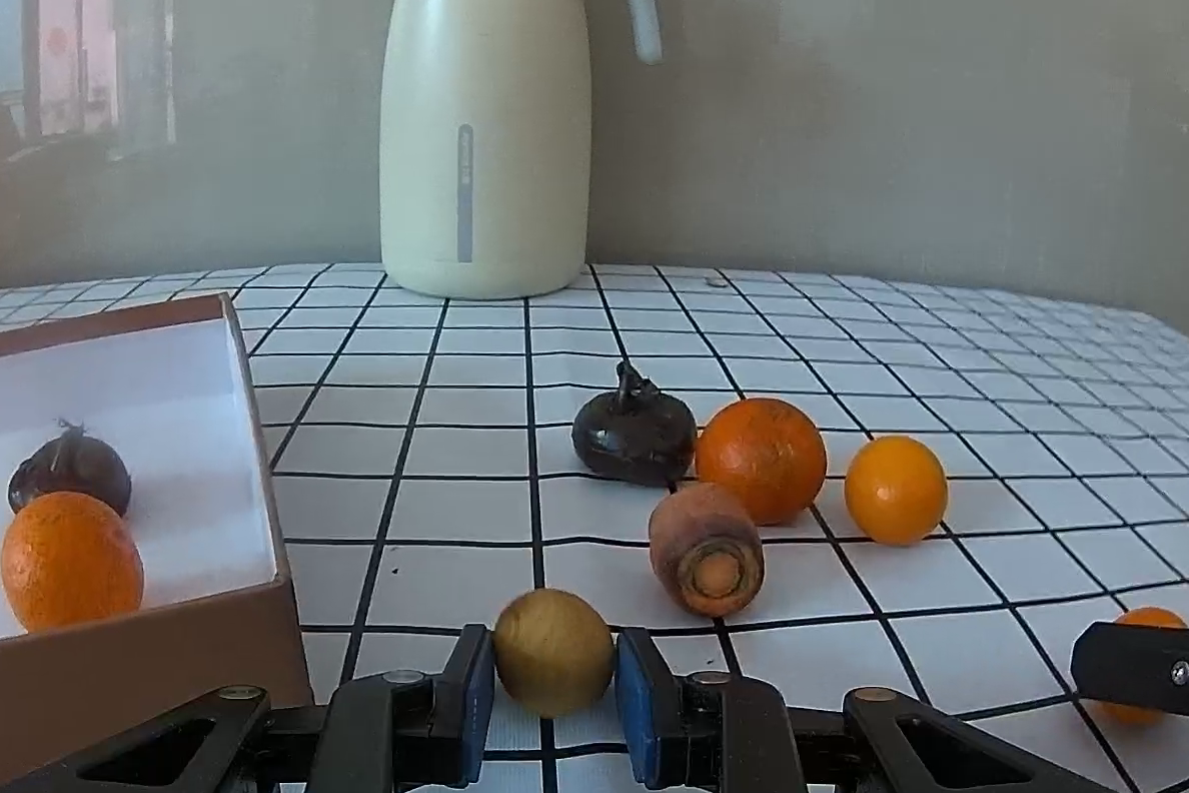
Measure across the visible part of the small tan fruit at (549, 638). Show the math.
Physical span ≈ 2.6 cm
Opposite edges: (535, 589), (572, 713)
Apparent span = √((572 − 535)² + (713 − 589)²) = 129 px
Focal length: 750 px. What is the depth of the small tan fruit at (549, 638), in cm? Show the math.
Distance from the camera = focal length × physical span / apparent span = 750 × 2.6 / 129 = 15.1 cm
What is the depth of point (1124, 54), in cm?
46.7
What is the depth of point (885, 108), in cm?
50.2
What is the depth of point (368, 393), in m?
0.317
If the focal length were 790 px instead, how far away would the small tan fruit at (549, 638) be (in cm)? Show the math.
Distance from the camera = focal length × physical span / apparent span = 790 × 2.6 / 129 = 15.9 cm
